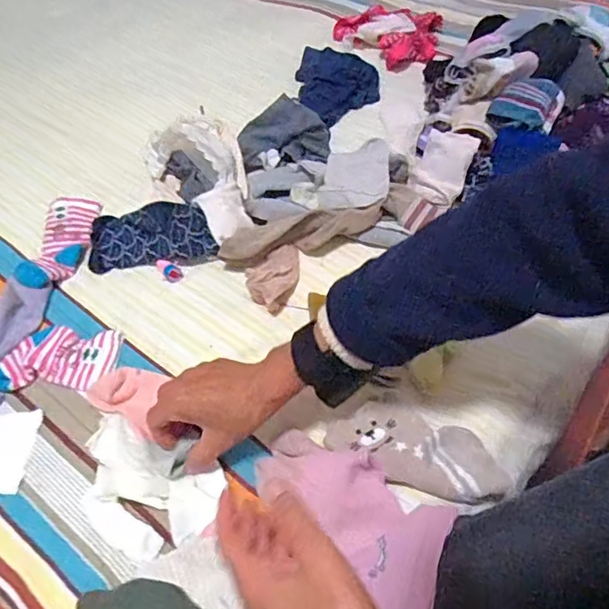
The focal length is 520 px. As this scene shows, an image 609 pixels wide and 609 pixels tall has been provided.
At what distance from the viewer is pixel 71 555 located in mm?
462

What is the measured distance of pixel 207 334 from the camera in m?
0.567

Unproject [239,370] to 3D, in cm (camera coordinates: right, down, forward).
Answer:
(-5.6, 5.6, 46.8)

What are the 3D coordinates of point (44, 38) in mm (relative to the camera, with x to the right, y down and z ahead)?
(-494, -507, 980)

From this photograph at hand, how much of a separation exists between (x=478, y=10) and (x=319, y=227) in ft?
2.184

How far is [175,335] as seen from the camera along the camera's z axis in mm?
566

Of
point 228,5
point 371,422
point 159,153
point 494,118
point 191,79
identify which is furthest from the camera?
point 228,5

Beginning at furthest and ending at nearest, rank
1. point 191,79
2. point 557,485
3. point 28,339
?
1. point 191,79
2. point 28,339
3. point 557,485

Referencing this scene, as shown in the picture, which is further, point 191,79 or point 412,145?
point 191,79

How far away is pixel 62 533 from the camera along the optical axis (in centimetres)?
47.0

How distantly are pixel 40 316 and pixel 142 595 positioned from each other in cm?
32.3

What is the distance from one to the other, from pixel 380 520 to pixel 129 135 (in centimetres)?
63.9

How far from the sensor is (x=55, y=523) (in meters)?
0.474

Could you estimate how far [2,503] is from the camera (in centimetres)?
48.5

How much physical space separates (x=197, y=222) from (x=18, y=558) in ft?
1.151

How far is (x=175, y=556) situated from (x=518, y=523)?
259mm

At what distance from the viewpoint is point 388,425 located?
0.472m

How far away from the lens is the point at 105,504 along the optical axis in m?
0.470

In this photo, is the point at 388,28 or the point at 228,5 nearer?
the point at 388,28

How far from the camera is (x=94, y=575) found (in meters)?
0.451

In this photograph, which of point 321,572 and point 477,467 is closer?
point 321,572

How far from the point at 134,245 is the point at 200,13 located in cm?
59.6

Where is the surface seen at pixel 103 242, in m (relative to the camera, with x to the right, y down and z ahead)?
(-0.241, -0.077, 0.640)
